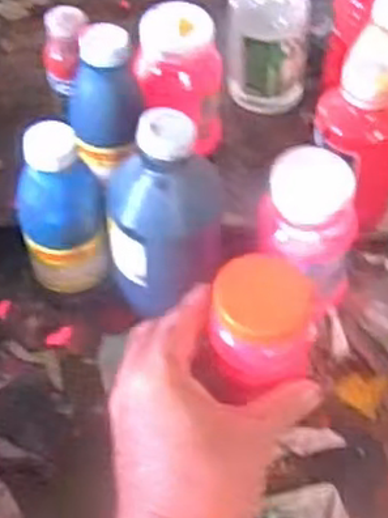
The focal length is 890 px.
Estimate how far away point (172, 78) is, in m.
0.641
